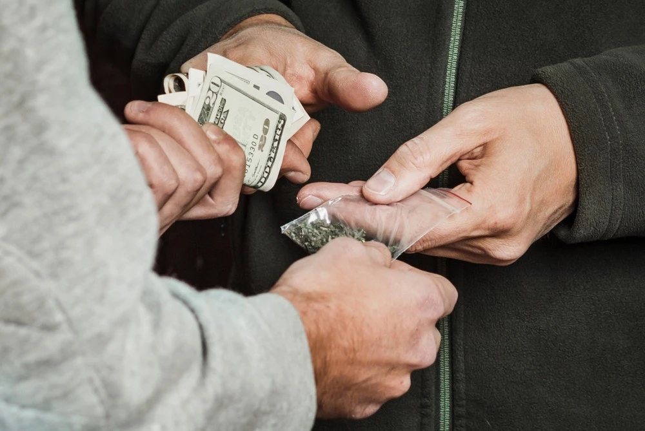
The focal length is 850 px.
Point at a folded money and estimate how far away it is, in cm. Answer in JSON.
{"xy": [242, 110], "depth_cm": 51.1}
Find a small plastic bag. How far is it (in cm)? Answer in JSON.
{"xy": [375, 220], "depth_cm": 47.7}
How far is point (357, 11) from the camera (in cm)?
53.1
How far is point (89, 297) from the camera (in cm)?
29.8
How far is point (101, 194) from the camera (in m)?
0.298
